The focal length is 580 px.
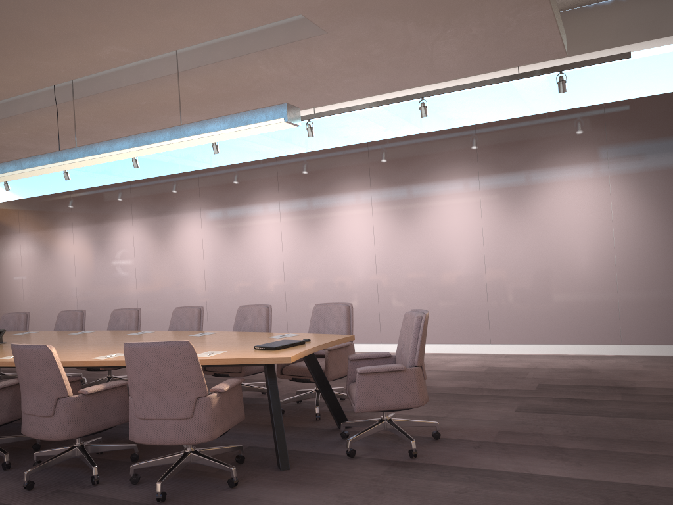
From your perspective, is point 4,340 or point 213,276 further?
point 213,276

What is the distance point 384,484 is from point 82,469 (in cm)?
220

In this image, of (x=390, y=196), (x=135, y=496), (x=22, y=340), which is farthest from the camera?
(x=390, y=196)

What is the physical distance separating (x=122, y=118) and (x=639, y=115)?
5.96 m

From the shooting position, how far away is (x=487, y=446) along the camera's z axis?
4064 millimetres

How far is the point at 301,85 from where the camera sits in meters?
5.72

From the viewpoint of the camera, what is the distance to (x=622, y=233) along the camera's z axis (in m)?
6.97

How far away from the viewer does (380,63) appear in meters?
5.22

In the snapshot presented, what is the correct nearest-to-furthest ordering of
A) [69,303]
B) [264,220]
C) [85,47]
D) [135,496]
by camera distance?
1. [135,496]
2. [85,47]
3. [264,220]
4. [69,303]

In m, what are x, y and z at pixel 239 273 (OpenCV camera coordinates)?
(-1.57, 0.35, 9.47)

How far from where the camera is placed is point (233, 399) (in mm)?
3803

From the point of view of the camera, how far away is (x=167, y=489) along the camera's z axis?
3652 mm

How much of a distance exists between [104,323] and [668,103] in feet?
31.6

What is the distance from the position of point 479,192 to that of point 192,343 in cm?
448

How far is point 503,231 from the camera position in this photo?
7587 millimetres

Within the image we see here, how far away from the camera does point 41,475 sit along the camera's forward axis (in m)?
4.08

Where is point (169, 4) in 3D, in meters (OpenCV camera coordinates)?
(-1.09, -1.61, 3.80)

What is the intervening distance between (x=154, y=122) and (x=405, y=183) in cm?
343

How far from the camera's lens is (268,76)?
17.6 ft

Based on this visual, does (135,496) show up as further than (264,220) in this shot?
No

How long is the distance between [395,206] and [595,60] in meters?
3.23

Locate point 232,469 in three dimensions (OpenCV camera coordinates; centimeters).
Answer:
(-64, 133, 359)

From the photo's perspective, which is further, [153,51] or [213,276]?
[213,276]
